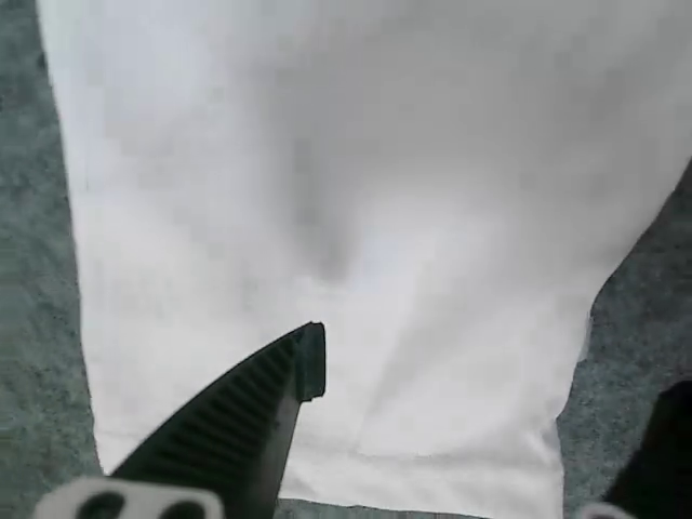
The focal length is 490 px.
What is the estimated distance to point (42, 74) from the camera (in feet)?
0.449

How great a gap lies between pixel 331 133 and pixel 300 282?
0.158 ft

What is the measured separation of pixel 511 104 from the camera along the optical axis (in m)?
0.133

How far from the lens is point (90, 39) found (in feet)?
0.436

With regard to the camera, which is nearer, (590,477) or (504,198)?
(504,198)

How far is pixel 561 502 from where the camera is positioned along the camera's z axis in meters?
0.187

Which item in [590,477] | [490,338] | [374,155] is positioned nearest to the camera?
[374,155]

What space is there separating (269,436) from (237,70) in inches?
3.77

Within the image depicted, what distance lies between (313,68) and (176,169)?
5.0cm

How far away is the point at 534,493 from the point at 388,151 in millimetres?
141

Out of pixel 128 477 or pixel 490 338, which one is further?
pixel 490 338

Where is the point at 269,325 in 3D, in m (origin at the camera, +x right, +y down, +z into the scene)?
(-0.029, 0.022, 0.163)

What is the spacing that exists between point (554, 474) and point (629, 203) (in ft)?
0.342

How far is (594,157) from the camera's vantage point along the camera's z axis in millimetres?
136

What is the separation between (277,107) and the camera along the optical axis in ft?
0.448

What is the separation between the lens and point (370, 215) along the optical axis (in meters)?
0.147

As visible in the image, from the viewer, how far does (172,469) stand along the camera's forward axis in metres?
0.081

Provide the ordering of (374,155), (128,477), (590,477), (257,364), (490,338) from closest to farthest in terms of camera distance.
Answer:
(128,477) < (257,364) < (374,155) < (490,338) < (590,477)

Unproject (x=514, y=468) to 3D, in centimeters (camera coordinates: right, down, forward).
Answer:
(5.8, 7.7, 18.2)

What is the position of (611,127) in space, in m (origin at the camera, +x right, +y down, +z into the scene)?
(0.069, -0.036, 0.133)

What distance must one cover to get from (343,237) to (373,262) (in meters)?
0.012

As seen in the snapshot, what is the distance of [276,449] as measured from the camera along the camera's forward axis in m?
0.097

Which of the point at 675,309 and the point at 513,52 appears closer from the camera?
the point at 513,52
